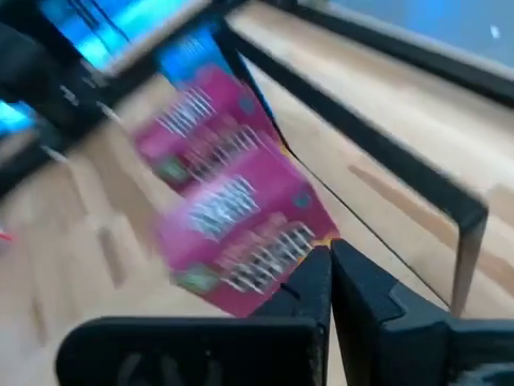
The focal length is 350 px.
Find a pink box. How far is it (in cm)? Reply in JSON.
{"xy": [250, 221], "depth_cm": 14.9}
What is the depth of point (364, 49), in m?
0.440
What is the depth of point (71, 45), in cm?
75.0
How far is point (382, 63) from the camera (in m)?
0.415
